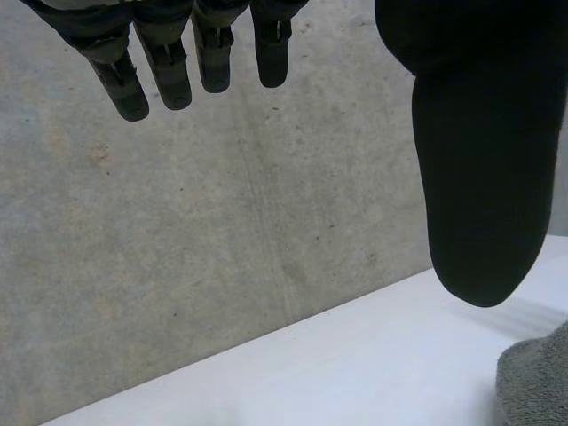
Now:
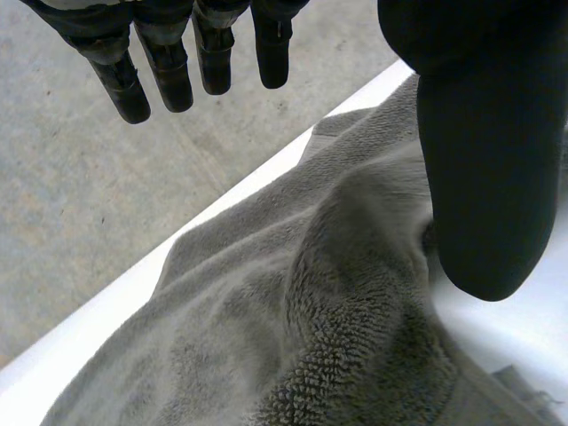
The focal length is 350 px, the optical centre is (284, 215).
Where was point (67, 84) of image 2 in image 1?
[199, 187]
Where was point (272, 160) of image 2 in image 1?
[348, 307]
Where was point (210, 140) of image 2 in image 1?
[298, 270]
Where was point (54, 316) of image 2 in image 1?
[91, 394]
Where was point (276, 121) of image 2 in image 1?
[362, 269]
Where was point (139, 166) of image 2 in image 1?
[228, 275]
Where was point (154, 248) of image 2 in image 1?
[210, 356]
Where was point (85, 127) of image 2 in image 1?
[197, 226]
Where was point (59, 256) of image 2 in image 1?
[123, 336]
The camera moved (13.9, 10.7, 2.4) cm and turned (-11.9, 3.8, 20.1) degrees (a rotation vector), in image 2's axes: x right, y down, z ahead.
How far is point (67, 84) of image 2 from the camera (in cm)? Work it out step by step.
Match in image 1: (199, 187)
Lens distortion: small
Without the rotation = (199, 187) rotated by (11.9, -3.8, -20.1) degrees = (154, 149)
Shift in x = 154 − 67 = 87 px
Pixels from centre = 154 − 284 = -130 px
Depth = (focal length × move right − pixels from centre × move ahead) ÷ shift = (350 × 13.9 − (-130) × 2.4) ÷ 87 = (4865 − (-312)) ÷ 87 = 5177 ÷ 87 = 59.5 cm
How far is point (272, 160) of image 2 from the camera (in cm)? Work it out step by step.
Match in image 1: (348, 307)
Lens distortion: small
Without the rotation = (348, 307) rotated by (11.9, -3.8, -20.1) degrees = (338, 211)
Shift in x = 338 − 272 = 66 px
Pixels from centre = 338 − 284 = 54 px
Depth = (focal length × move right − pixels from centre × move ahead) ÷ shift = (350 × 13.9 − 54 × 2.4) ÷ 66 = (4865 − 129.6) ÷ 66 = 4735.4 ÷ 66 = 71.7 cm
